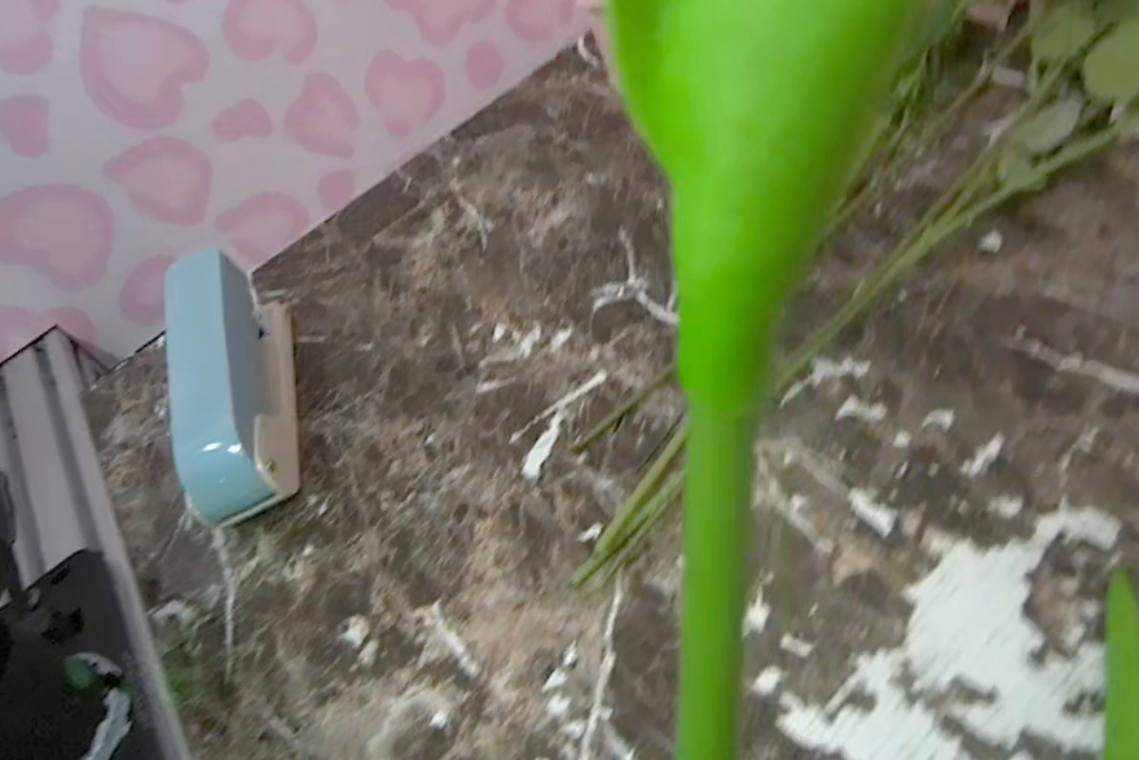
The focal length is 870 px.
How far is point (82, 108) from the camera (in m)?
0.551
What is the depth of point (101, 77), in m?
0.549
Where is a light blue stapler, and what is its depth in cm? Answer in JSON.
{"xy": [231, 350], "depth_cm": 44.7}
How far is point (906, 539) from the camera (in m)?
0.344
